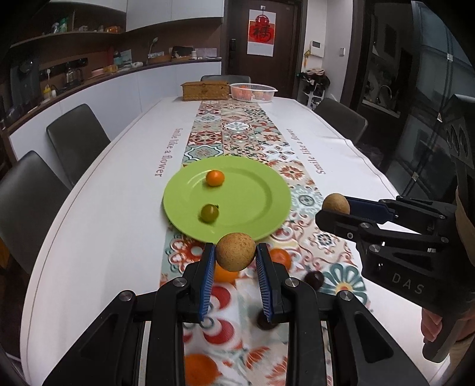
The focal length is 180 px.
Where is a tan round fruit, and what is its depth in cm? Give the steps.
Location: (234, 248)
Edge pixels: (234, 271), (236, 232)
Span in the image = √((236 - 234)² + (271 - 232)²) = 39 px
Actual span ≈ 2.5 cm
Depth = focal length · actual span / span in the image = 180 · 2.5 / 39 = 11.5 cm
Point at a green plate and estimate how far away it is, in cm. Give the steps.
Location: (253, 199)
Edge pixels: (163, 203), (290, 194)
Span in the image = √((290 - 163)² + (203 - 194)²) = 127 px
Actual span ≈ 21.5 cm
Depth = focal length · actual span / span in the image = 180 · 21.5 / 127 = 30.5 cm
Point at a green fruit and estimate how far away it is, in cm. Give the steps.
Location: (210, 212)
Edge pixels: (209, 204), (209, 222)
Span in the image = 222 - 204 = 18 px
Actual span ≈ 2.8 cm
Depth = focal length · actual span / span in the image = 180 · 2.8 / 18 = 28.0 cm
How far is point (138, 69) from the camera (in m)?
1.310
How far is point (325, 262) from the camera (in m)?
0.238
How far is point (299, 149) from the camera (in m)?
0.486
